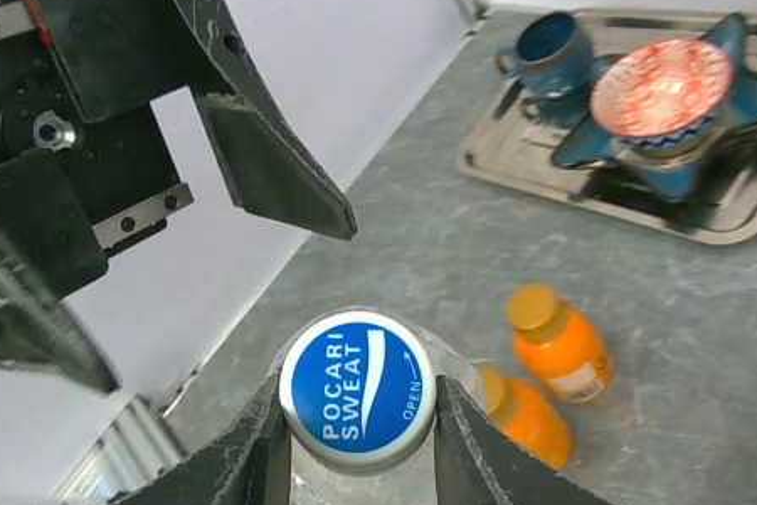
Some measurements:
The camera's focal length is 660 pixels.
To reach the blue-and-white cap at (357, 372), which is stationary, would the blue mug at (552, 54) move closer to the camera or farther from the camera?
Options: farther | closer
closer
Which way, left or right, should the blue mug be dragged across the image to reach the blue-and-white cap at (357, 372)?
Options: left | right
left
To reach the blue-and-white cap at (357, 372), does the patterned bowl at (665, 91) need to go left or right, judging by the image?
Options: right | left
left
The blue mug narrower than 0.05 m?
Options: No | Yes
No
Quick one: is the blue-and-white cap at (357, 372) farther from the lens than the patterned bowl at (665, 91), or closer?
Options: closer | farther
closer
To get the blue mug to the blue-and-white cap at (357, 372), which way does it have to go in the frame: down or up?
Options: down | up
down
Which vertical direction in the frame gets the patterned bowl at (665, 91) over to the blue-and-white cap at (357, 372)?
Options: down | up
down
